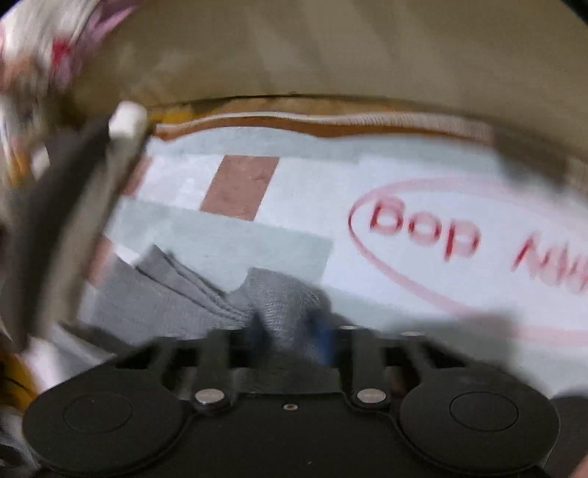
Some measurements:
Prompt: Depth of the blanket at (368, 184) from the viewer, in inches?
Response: 7.8 in

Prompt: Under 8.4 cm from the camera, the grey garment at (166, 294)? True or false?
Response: false

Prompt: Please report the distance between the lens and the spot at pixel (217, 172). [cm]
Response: 27.1 cm

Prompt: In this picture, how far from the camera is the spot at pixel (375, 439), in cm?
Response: 4.4 cm

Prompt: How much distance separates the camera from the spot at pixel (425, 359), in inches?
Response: 2.9 in

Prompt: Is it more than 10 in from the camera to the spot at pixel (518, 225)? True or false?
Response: false

